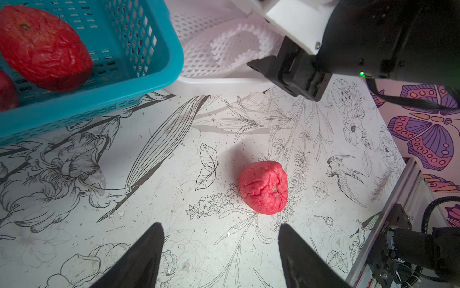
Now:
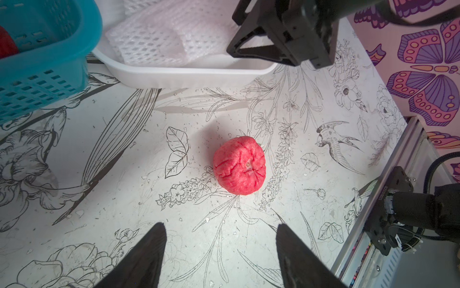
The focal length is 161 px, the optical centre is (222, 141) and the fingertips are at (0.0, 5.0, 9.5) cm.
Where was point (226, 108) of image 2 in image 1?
[251, 132]
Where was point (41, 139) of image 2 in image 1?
[97, 142]
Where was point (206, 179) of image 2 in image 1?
[230, 196]
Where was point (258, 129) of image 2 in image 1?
[277, 154]
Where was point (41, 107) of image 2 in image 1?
[101, 114]
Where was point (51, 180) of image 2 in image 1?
[100, 180]
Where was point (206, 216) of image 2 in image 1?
[228, 230]
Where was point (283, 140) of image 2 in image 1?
[297, 167]
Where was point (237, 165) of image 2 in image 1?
[267, 187]
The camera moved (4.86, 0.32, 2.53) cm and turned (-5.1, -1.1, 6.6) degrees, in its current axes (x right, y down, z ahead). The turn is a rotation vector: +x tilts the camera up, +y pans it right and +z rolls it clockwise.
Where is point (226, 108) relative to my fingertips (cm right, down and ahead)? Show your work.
Match in image 1: (251, 132)
Lens distortion: small
Corrected for the turn = (251, 132) rotated by (5.1, 1.1, -6.6) degrees = (252, 114)
Shift in x = 252 - 226 = 26 px
Pixels from centre = 252 - 222 = 30 px
Depth = (focal length * move right - pixels from centre * move ahead) / shift = (161 * 4.86 - 30 * 2.53) / 26 = (782.46 - 75.9) / 26 = 706.56 / 26 = 27.2 cm
Right of the camera ~ 0.7 cm
Down from the camera ~ -5.2 cm
Offset = (right, down, depth) - fingertips = (0.7, -5.2, 27.2) - (0.0, 5.0, 9.5) = (0.7, -10.2, 17.7) cm
If I closed now, would that point be between the fingertips? no
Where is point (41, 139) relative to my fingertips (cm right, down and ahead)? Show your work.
Match in image 1: (97, 142)
Lens distortion: small
Corrected for the turn = (97, 142) rotated by (5.1, 1.1, -6.6) degrees = (102, 142)
Shift in x = 102 - 41 = 61 px
Pixels from centre = 102 - 222 = -120 px
Depth = (focal length * move right - pixels from centre * move ahead) / shift = (161 * 4.86 - (-120) * 2.53) / 61 = (782.46 - (-303.6)) / 61 = 1086.06 / 61 = 17.8 cm
Right of the camera = (x - centre x) * depth / focal length = (41 - 222) * 17.8 / 161 = -20.0 cm
Down from the camera = (y - centre y) * depth / focal length = (139 - 141) * 17.8 / 161 = -0.2 cm
Offset = (right, down, depth) - fingertips = (-20.0, -0.2, 17.8) - (0.0, 5.0, 9.5) = (-20.0, -5.2, 8.3) cm
If I closed now, would that point be between the fingertips? no
